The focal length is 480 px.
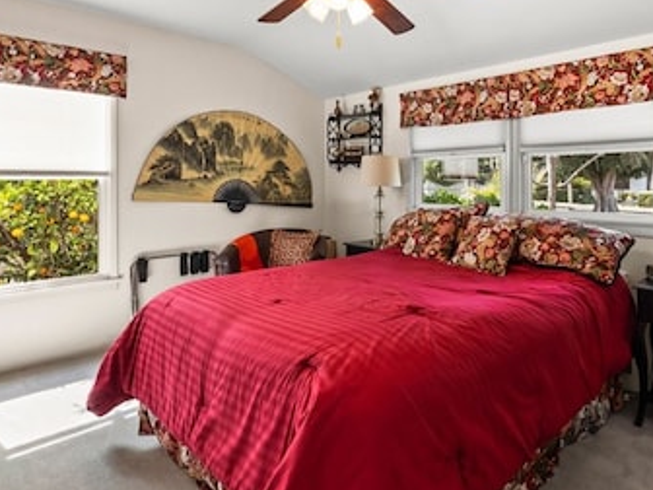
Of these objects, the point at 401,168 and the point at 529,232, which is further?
the point at 401,168

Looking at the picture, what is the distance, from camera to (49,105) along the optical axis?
3.71m

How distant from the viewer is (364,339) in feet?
5.49

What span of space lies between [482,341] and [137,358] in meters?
1.69

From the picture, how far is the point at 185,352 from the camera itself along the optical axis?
2.21m

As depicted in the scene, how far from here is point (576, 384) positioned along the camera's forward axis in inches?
80.2

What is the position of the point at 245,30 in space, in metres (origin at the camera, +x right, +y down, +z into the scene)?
(-0.63, -1.76, 3.87)

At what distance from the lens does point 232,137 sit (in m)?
4.46

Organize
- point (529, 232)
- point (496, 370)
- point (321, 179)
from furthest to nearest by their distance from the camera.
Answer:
point (321, 179), point (529, 232), point (496, 370)

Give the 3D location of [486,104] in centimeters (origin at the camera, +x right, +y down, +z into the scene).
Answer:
(125, -109, 345)

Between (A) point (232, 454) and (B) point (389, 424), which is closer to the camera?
(B) point (389, 424)

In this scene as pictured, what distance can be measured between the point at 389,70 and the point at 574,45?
1607 millimetres

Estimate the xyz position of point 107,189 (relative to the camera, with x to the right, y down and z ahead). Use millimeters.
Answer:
(-1592, -459, 3977)

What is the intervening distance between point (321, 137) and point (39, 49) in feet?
8.08

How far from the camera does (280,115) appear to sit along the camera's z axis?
15.6 feet

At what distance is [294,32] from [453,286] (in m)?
2.52

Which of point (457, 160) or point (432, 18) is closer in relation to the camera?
point (432, 18)

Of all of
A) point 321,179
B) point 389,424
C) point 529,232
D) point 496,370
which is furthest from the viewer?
point 321,179

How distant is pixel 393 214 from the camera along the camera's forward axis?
14.8 feet

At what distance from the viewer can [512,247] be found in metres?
2.71

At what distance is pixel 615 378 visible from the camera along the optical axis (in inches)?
101

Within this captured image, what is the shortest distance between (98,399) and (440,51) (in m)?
3.01

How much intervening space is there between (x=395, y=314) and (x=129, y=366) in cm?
145
